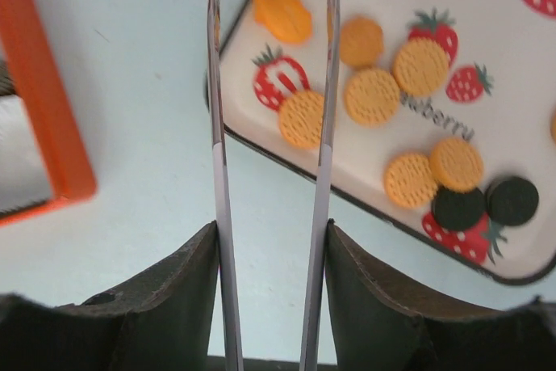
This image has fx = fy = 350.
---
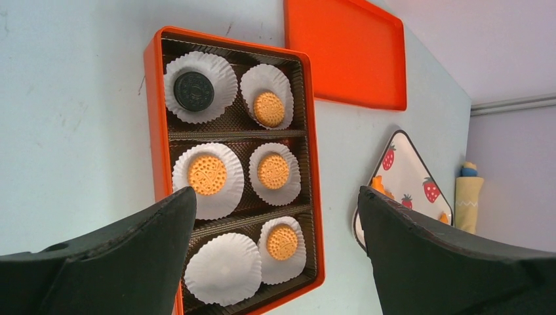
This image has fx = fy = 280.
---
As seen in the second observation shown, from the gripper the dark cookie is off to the left.
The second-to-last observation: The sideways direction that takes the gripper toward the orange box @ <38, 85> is left.
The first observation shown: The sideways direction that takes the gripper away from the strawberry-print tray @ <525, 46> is left.
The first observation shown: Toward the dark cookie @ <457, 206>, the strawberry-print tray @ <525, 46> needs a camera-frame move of 6.4 centimetres to the left, 14.2 centimetres down and 0.3 centimetres back.
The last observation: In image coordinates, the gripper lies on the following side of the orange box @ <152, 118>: right.
